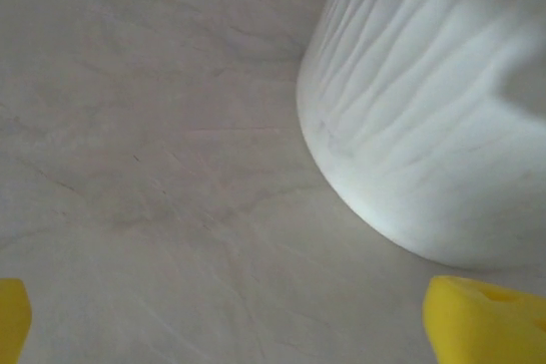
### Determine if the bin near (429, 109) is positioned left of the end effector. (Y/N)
N.

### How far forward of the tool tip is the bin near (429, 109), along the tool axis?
3.5 inches.

